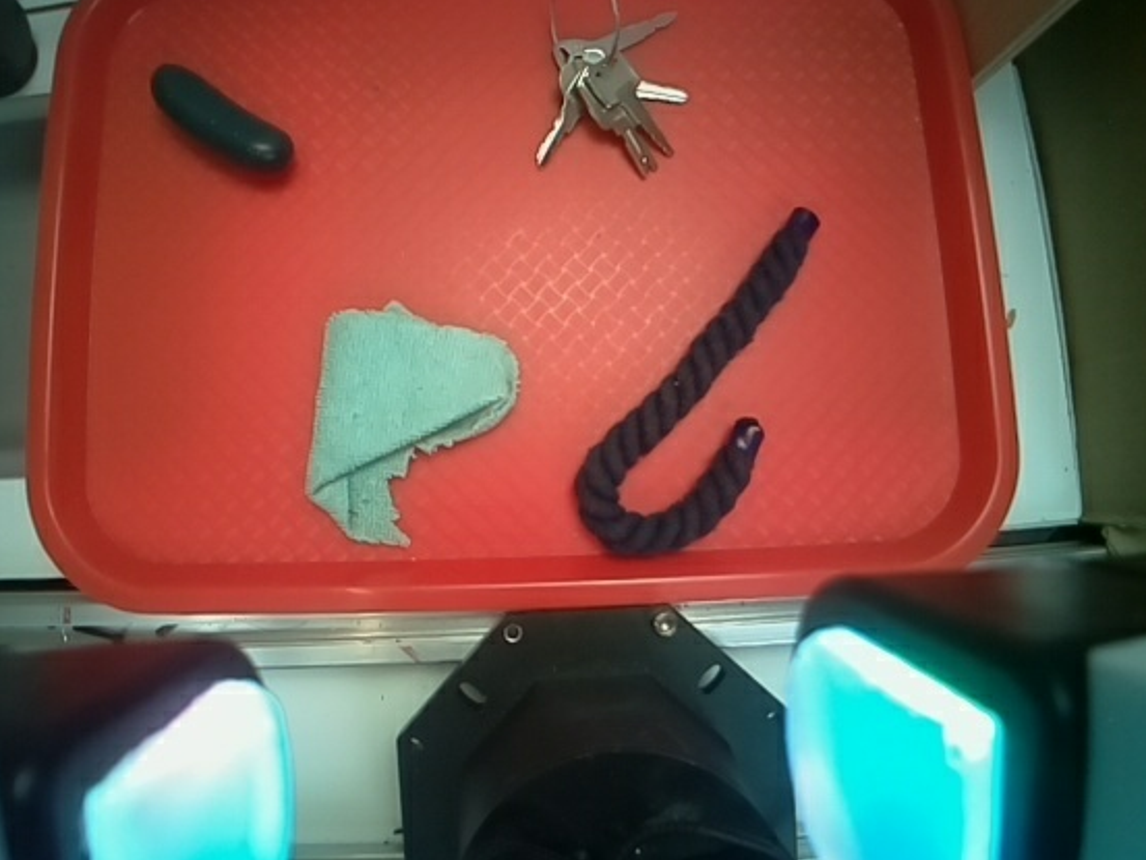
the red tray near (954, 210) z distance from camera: 292 millimetres
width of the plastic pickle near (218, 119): 21 millimetres
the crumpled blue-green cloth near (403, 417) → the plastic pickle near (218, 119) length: 145 millimetres
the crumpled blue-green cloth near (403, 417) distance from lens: 272 millimetres
